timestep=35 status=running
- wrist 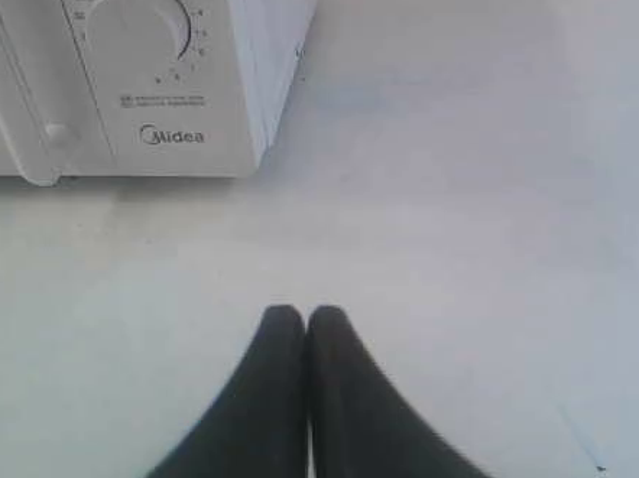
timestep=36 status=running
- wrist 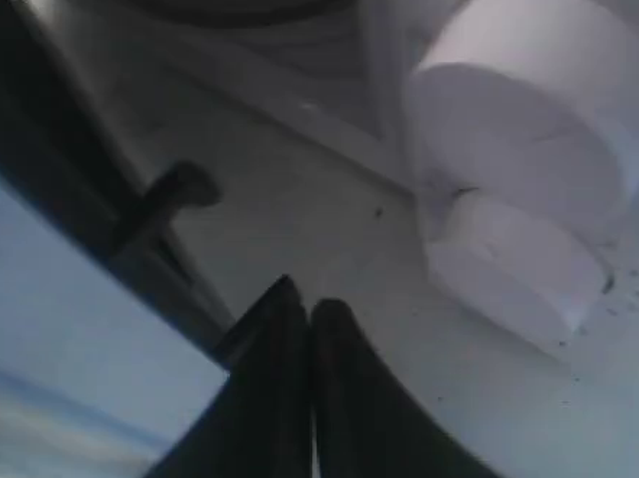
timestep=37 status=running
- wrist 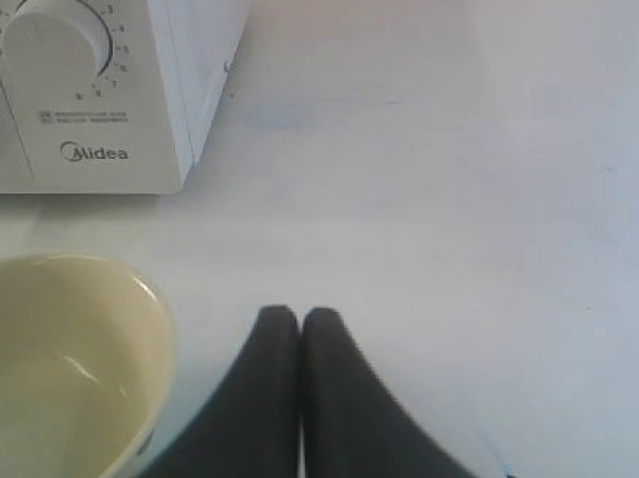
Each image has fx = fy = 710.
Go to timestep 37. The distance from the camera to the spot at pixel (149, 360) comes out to 10.6 inches.
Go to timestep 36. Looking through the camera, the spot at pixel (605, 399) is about 11.0 inches away.
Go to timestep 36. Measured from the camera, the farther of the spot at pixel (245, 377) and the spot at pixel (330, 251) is the spot at pixel (330, 251).
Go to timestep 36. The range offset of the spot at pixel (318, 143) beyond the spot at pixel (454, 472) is 11.0 inches.
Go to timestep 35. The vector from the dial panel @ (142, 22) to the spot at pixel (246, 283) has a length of 5.2 inches.
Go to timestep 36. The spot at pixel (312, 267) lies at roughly 12.8 inches from the camera.
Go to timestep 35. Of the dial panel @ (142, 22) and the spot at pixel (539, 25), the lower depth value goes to the dial panel @ (142, 22).
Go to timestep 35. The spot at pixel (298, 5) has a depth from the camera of 19.7 inches.
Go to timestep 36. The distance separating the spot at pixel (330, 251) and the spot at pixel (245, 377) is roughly 9.2 inches.
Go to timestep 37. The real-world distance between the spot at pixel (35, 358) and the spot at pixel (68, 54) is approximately 5.2 inches.
